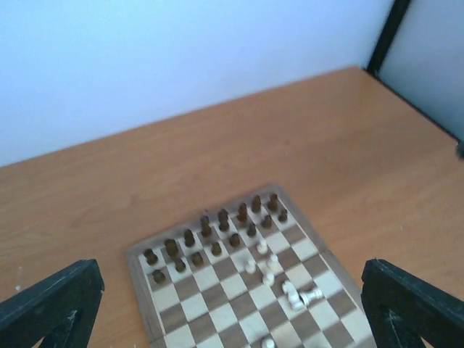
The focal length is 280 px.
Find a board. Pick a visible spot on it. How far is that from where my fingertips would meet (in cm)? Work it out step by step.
Where the fingertips would meet: pixel (231, 277), depth ≈ 9.5 cm
Board: pixel (214, 304), depth ≈ 38.8 cm
Forward = object depth - fingertip depth = 38.8 - 9.5 = 29.3 cm
Right of the fingertips ≈ -2.0 cm
Down from the fingertips ≈ 14.3 cm
Straight-line distance = √(forward² + right² + down²) = √(29.3² + (-2.0)² + 14.3²) = 32.7 cm
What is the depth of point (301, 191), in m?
0.535
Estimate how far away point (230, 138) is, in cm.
62.4
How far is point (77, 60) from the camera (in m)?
0.497
